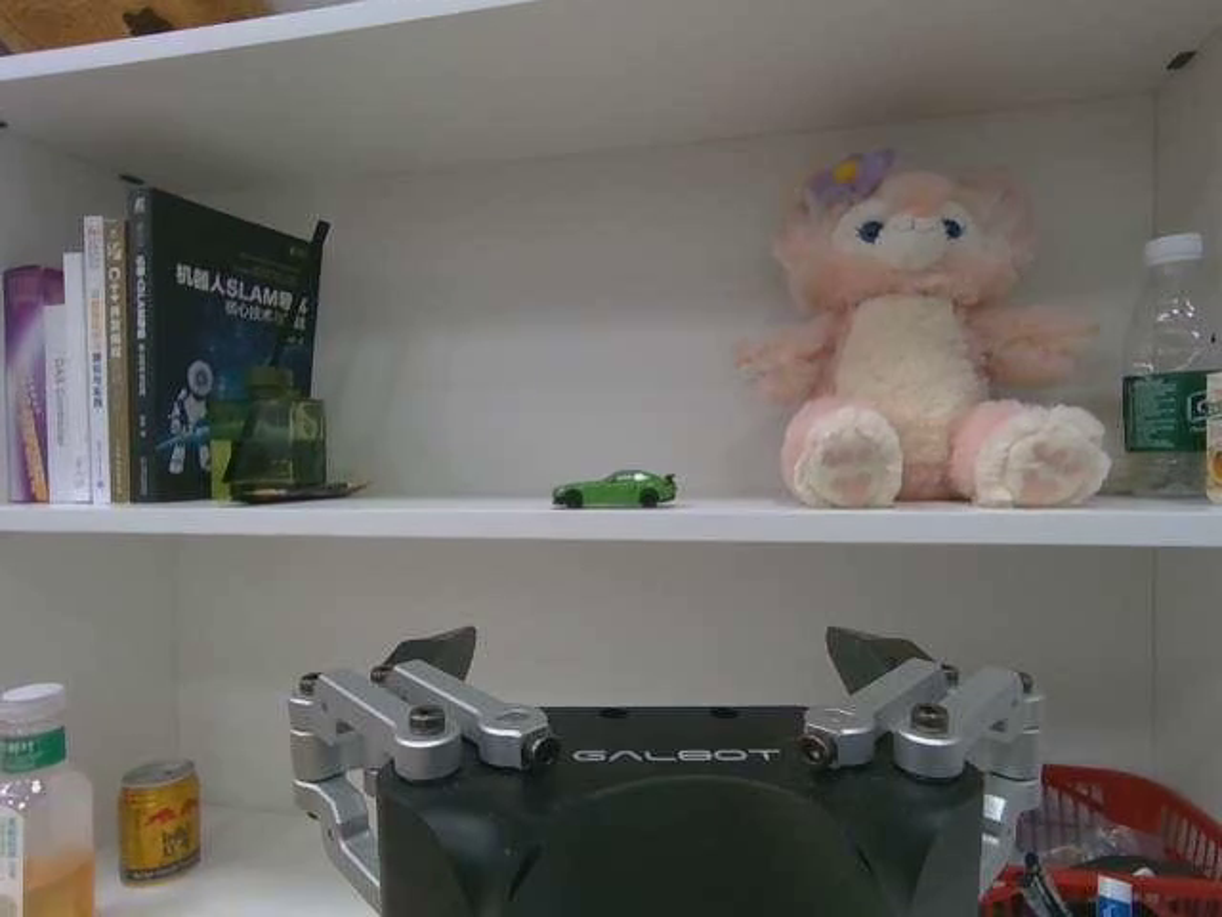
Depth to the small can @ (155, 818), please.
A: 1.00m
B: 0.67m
B

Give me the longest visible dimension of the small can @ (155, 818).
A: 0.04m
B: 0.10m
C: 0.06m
B

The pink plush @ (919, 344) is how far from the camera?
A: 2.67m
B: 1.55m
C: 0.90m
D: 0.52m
D

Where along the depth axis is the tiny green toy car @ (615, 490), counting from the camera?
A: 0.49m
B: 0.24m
A

